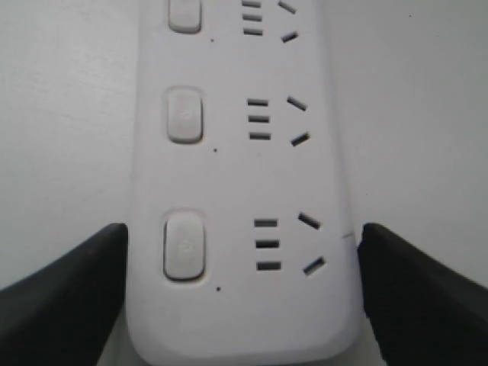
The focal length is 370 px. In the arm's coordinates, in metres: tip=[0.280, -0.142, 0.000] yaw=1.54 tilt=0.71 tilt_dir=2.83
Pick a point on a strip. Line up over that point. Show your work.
Strip: pixel (236, 175)
Going straight down, the gripper lands at: (247, 266)
Offset right in the picture ≈ -0.006 m
Offset up in the picture ≈ 0.027 m
Picture right, in the arm's axes = (cos(yaw), sin(yaw)) = (cos(1.54), sin(1.54)) = (0.031, 1.000)
Picture up, in the arm's axes = (-sin(yaw), cos(yaw)) = (-1.000, 0.031)
Move = offset right × picture right + offset up × picture up = -0.006 × (0.031, 1.000) + 0.027 × (-1.000, 0.031) = (-0.027, -0.005) m
New position = tip + move = (0.280, -0.142) + (-0.027, -0.005) = (0.253, -0.147) m
Distance to move = √((-0.027)² + (-0.005)²) = 0.027 m
Lined up to begin with (within 0.02 m)? 0.027 ≥ 0.02, so no
